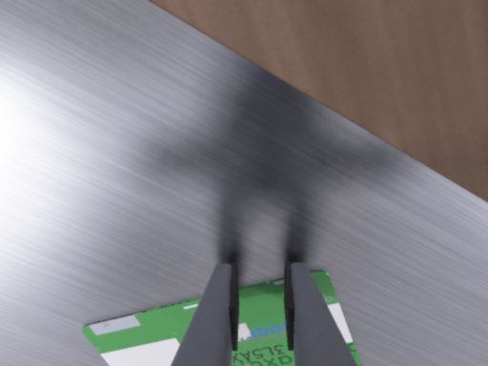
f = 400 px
In the gripper's own frame, where vertically is the surface at 3,315 compared with the gripper's line of pointing?
A. up 21 mm
B. down 21 mm
-> B. down 21 mm
In the gripper's own frame, where vertically is the card compared with the gripper's line of pointing?
A. down 21 mm
B. up 21 mm
-> A. down 21 mm
how far do the fingers have to go forward to get to the surface at 3,315
[mm]
-> 5 mm
How far do I shift left or right to line up with the card?
A. right 29 mm
B. left 29 mm
-> B. left 29 mm
how far sideways is the surface at 3,315 from the tool tip
A. right 87 mm
B. left 87 mm
-> B. left 87 mm
